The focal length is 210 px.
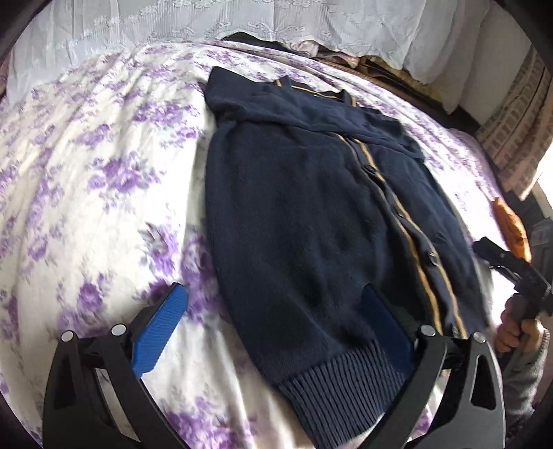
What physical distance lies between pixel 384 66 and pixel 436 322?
78.9 centimetres

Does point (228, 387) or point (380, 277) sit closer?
point (228, 387)

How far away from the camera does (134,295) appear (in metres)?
0.09

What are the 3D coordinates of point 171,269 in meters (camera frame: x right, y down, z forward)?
(-0.058, 0.024, 0.108)

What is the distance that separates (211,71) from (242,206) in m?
0.23

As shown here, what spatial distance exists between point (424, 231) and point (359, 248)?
0.319 feet

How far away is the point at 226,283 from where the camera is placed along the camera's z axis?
11.4 cm

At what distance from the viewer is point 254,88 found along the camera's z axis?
24.7 cm

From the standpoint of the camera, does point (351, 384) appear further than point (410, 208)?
No

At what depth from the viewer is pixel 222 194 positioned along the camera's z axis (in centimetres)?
14.1

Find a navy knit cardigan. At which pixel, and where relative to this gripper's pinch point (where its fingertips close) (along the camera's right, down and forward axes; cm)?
(311,214), offset (2.7, -4.3, 1.7)

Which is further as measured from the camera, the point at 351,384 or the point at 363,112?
the point at 363,112

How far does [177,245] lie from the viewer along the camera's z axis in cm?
11.6

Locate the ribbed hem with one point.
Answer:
(339,386)

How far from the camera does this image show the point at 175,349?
0.09 metres

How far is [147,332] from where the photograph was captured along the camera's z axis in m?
0.07

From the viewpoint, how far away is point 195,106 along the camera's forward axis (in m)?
0.19

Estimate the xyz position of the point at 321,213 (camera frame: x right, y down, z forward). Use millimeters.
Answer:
(34, -9, 150)

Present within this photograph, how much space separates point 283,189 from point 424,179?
234 mm
